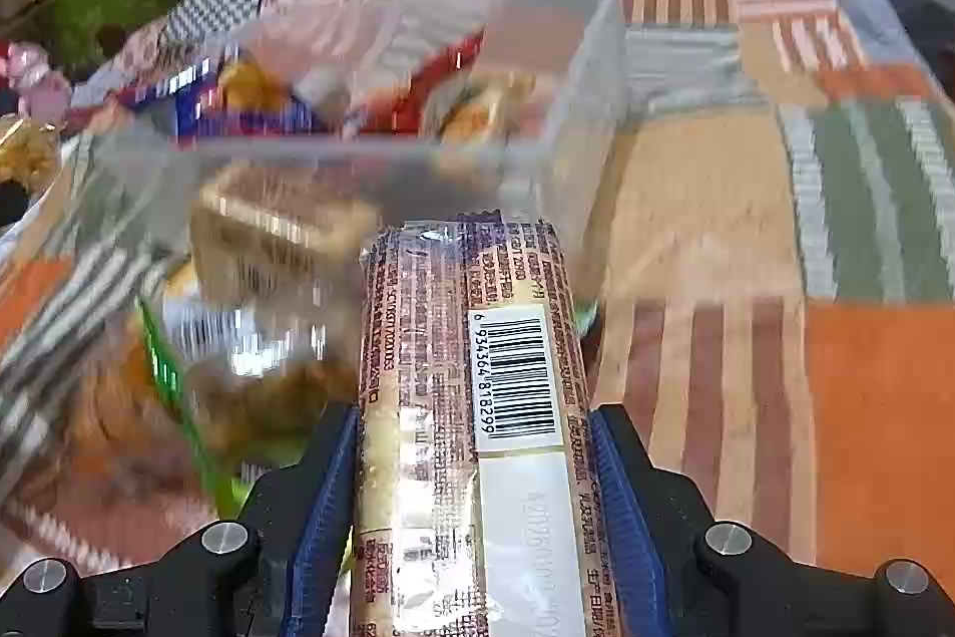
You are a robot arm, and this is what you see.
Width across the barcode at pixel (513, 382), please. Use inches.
0.6 in
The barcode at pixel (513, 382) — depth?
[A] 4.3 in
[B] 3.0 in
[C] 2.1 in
[A]
